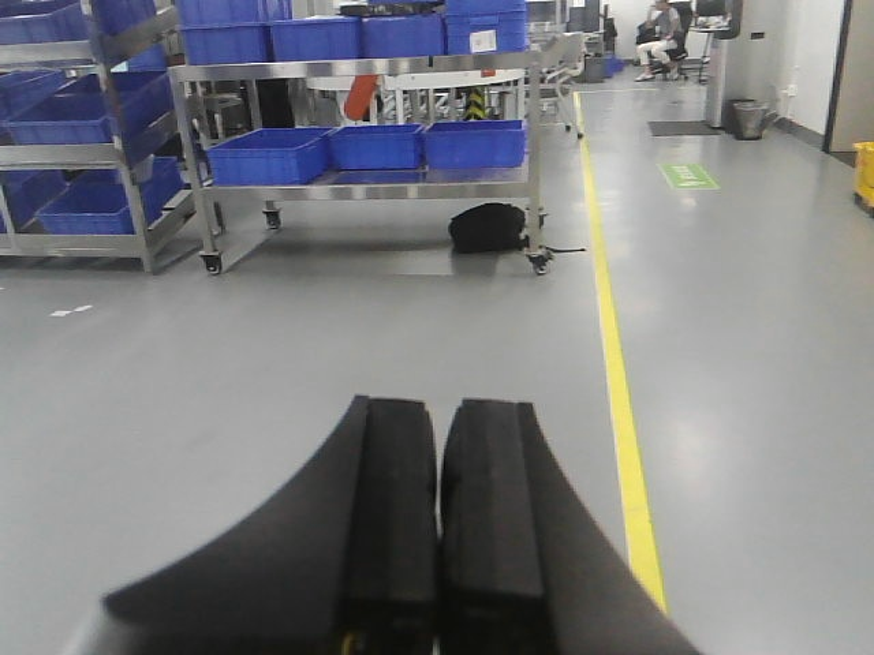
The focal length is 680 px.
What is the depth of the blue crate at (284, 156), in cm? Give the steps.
Actual span ≈ 52.2 cm
Edges: (208, 156), (328, 156)
Span in pixels = 328 − 208 = 120 px
Depth = focal length × actual span ÷ span in pixels = 680 × 52.2 ÷ 120 = 295.8 cm
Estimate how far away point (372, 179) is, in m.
2.908
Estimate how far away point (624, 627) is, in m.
0.068
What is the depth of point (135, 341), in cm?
234.0
